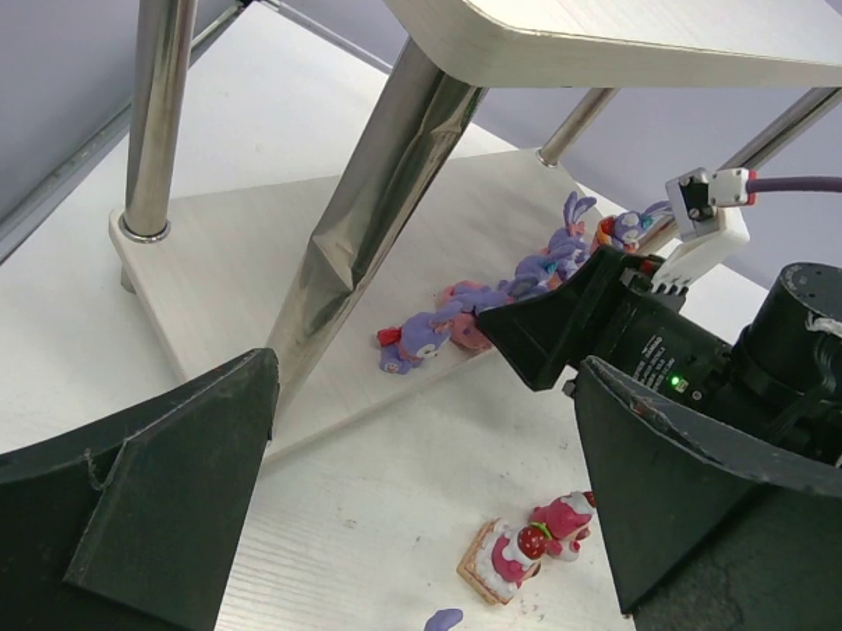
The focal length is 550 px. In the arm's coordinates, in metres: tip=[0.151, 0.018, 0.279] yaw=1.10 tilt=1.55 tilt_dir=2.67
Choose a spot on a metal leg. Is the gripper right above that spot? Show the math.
Metal leg: pixel (423, 112)
Where the gripper would land: (238, 566)
Gap right in the picture ~ -0.022 m (measured parallel to the ground, though from here the point appears right of the landing spot)
Gap up in the picture ~ 0.048 m
Picture right, in the arm's axes = (cos(yaw), sin(yaw)) = (cos(1.10), sin(1.10)) = (0.454, 0.891)
Picture up, in the arm's axes = (-sin(yaw), cos(yaw)) = (-0.891, 0.454)
Move = gap right * picture right + gap up * picture up = -0.022 * (0.454, 0.891) + 0.048 * (-0.891, 0.454) = (-0.053, 0.002) m
New position = tip + move = (0.151, 0.018) + (-0.053, 0.002) = (0.098, 0.020) m
Length of the move = sqrt((-0.053)**2 + 0.002**2) = 0.053 m
Lined up (within 0.02 m)? 0.053 >= 0.02, so no
